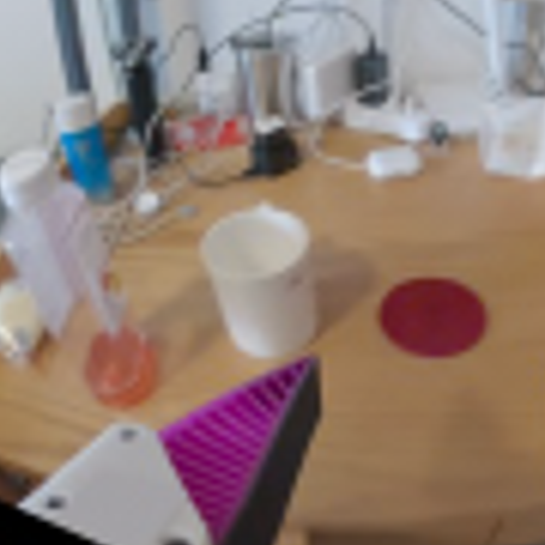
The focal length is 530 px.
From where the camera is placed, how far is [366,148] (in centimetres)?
61.2

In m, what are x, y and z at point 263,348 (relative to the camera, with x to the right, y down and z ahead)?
(-0.009, 0.057, 0.398)

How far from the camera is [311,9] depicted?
0.59 metres

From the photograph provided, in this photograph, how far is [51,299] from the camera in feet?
1.02

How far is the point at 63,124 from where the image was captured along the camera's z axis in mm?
513

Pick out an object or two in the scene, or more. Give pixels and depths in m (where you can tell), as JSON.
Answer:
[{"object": "flat dark-red disc", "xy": [432, 317], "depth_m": 0.409}, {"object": "pale cylindrical cup", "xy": [263, 275]}]

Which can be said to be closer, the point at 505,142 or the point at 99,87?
the point at 505,142

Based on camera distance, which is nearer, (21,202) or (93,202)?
(21,202)

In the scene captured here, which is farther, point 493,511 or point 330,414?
point 330,414

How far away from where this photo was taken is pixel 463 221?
0.49 meters

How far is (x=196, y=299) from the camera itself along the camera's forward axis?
46.5 centimetres

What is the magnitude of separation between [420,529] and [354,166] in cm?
40.4

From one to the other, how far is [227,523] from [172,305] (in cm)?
37.9

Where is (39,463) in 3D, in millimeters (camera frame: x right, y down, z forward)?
(-187, 151, 350)

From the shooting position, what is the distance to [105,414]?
1.253ft

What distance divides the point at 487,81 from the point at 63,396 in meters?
0.66

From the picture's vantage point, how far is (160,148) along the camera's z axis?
24.91 inches

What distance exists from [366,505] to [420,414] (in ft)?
0.26
